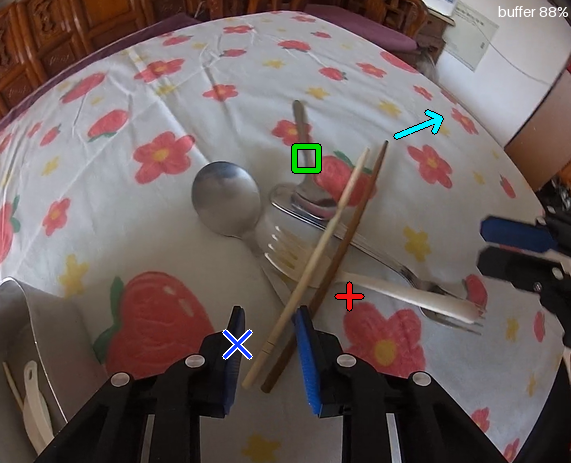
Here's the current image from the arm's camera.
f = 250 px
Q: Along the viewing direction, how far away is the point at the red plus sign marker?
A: 14.4cm
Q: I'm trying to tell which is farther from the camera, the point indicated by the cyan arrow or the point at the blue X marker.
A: the point indicated by the cyan arrow
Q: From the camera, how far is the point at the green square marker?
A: 18.8cm
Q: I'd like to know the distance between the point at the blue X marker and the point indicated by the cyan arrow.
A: 34.1cm
